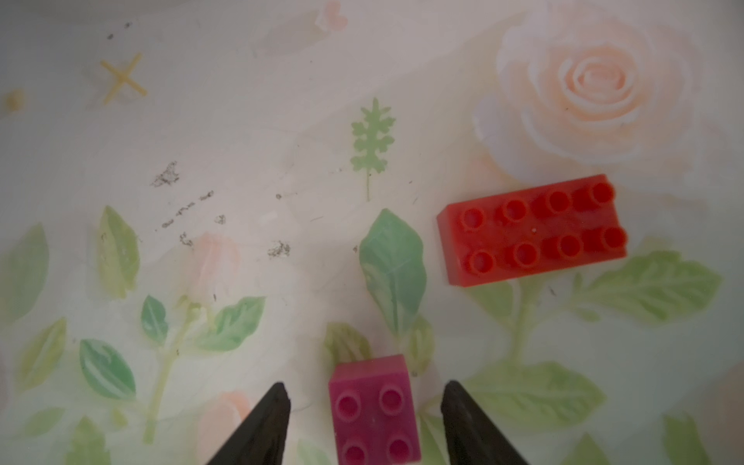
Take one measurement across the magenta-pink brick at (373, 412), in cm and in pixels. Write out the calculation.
Real size ≈ 3.0 cm
Opposite edges: (332, 419), (413, 407)
Size in pixels = sqrt((413 - 332)^2 + (419 - 407)^2) = 82 px
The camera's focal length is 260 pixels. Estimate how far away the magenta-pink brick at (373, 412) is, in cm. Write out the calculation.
Depth = focal length * real size / size in pixels = 260 * 3.0 / 82 = 9.5 cm
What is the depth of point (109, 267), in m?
0.129
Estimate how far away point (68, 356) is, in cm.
12.6
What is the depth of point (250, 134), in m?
0.132
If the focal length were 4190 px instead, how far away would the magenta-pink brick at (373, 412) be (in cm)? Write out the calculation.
Depth = focal length * real size / size in pixels = 4190 * 3.0 / 82 = 153.3 cm
